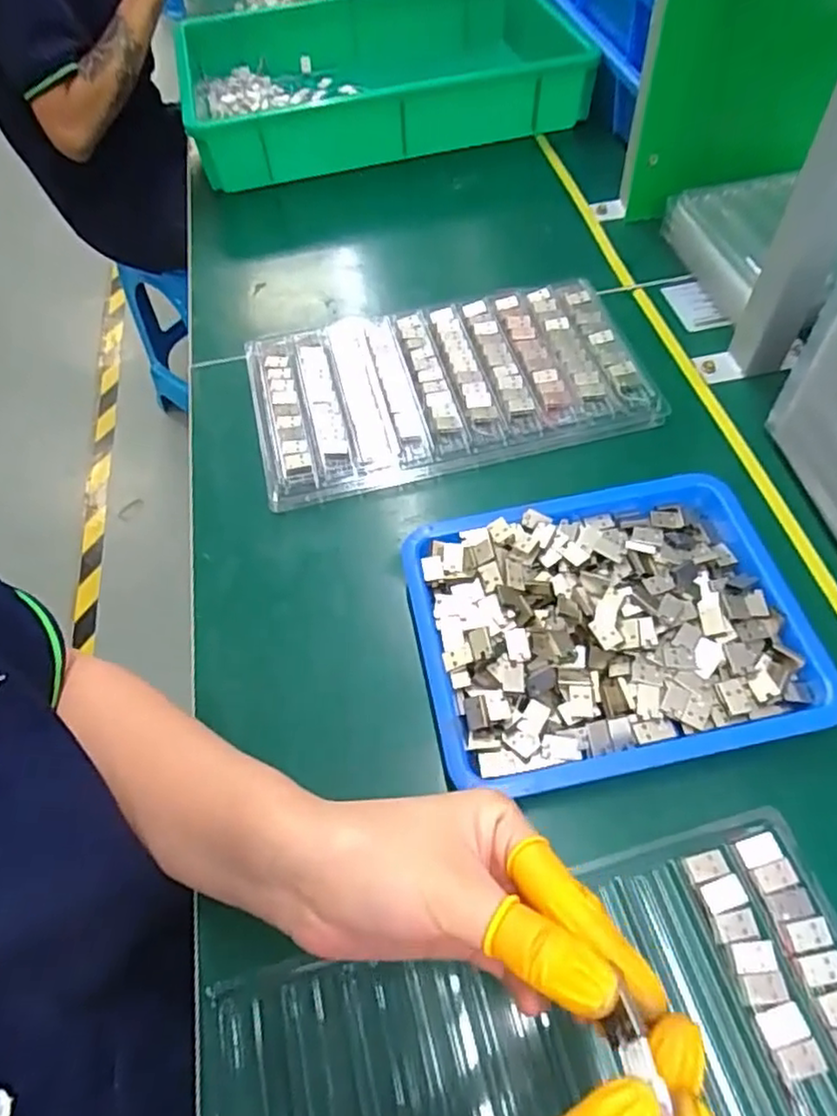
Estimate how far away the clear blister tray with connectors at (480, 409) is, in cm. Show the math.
Endpoints: (258, 435), (634, 356)
Real span ≈ 30.2 cm
Apparent span = √((634 - 258)² + (435 - 356)²) = 384 px
Focal length ≈ 660 px
Distance = focal length × real span / apparent span = 660 × 30.2 / 384 = 51.9 cm
